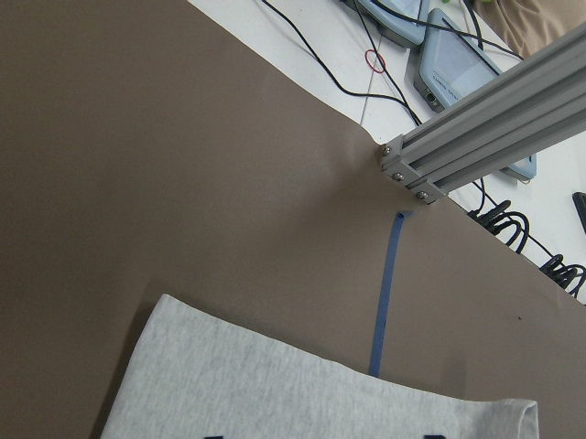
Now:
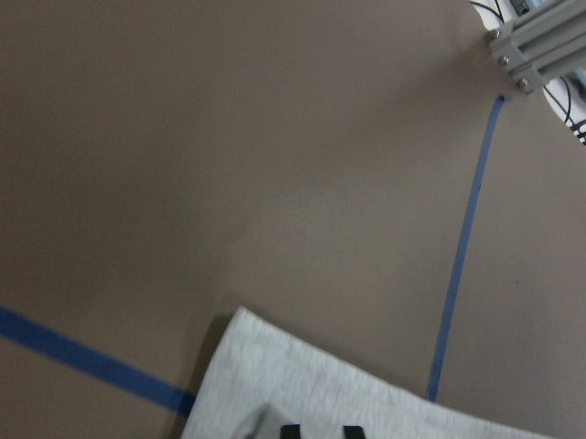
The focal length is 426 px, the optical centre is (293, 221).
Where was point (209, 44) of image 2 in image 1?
[8, 246]
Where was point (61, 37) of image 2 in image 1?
out of view
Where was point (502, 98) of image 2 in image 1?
[401, 216]
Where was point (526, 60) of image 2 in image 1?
[420, 176]
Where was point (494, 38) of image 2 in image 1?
[385, 155]
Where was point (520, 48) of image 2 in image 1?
[411, 165]
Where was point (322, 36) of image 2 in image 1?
[174, 197]
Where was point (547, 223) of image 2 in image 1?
[468, 345]
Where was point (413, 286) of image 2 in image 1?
out of view
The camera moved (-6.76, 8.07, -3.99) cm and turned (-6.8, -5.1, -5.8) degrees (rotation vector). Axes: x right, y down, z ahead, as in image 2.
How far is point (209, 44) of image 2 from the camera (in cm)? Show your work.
Match in image 1: (8, 246)
Lens distortion: small
With the camera's turn undone = (8, 246) rotated by (6.8, 5.1, 5.8) degrees = (60, 170)
Disparity in x = 60 - 209 = -149 px
Pixels from centre = 60 - 293 = -233 px
Depth = (focal length · move right - pixels from centre · move ahead) / disparity = (426 · (-6.76) - (-233) · (-3.99)) / (-149) = (-2879.76 - 929.67) / (-149) = -3809.43 / (-149) = 25.6 cm
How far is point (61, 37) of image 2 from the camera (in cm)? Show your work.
Match in image 1: out of view, so can't triangulate
Depth ≈ 21.3 cm
